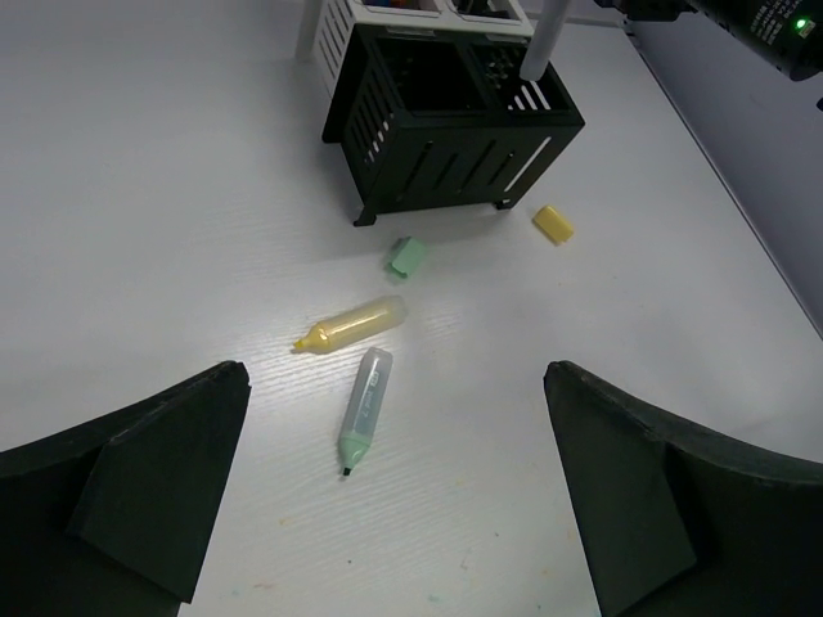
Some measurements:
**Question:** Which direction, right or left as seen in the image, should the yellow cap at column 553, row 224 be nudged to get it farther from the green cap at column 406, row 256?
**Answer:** right

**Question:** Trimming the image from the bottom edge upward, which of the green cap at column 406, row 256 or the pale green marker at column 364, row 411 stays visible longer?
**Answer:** the green cap

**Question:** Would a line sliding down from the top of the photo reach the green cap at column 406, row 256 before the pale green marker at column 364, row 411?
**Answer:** yes

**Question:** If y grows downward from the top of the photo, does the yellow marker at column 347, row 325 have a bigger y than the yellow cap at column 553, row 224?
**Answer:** yes

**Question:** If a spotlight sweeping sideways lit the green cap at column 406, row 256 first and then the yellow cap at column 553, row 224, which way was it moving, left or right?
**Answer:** right

